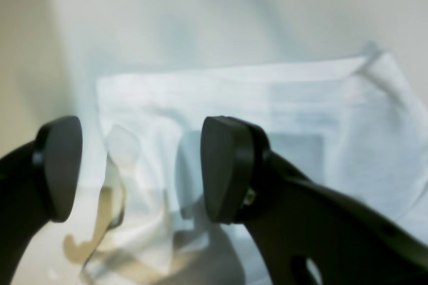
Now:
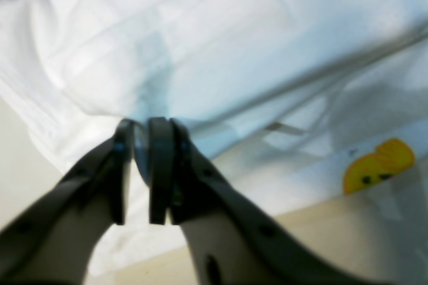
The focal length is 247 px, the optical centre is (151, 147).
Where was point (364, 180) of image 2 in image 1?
out of view
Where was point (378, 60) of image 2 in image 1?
out of view
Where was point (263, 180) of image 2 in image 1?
out of view
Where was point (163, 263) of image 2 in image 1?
out of view
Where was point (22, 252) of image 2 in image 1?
on the gripper
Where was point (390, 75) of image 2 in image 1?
out of view
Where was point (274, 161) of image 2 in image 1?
out of view
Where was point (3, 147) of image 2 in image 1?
out of view
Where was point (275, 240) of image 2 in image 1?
on the gripper
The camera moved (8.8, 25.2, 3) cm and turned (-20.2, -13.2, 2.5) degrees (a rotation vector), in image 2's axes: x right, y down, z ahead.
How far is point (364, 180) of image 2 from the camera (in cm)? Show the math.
Match in image 1: out of view, so can't triangulate
Depth ≈ 13.7 cm
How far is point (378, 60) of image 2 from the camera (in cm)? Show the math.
Match in image 1: out of view, so can't triangulate
Depth ≈ 12.1 cm
